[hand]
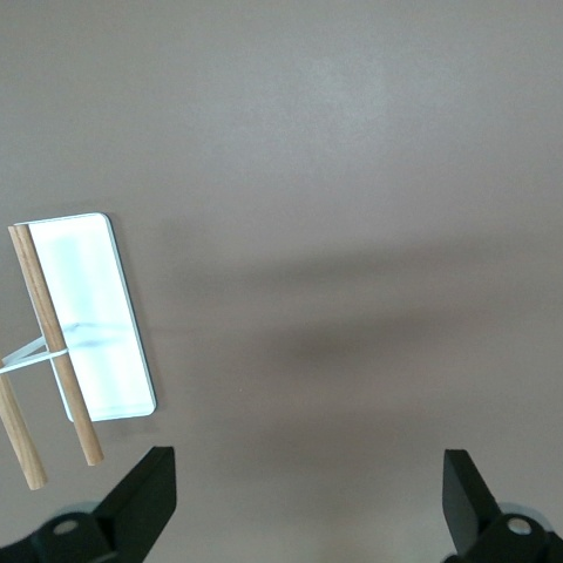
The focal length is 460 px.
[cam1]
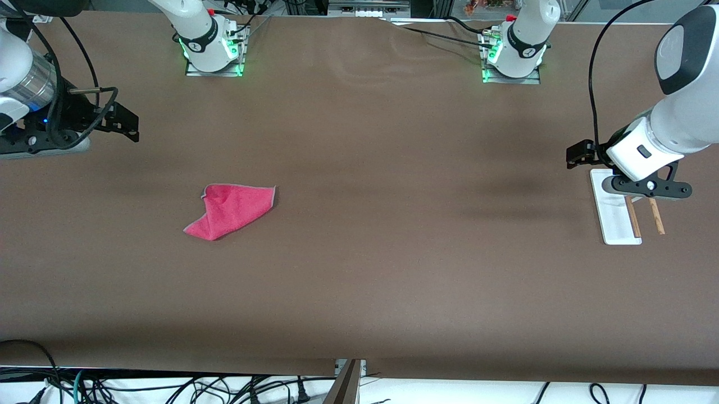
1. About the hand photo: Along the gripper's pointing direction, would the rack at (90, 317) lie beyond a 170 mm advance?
yep
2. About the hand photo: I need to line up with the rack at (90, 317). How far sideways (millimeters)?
left by 270 mm
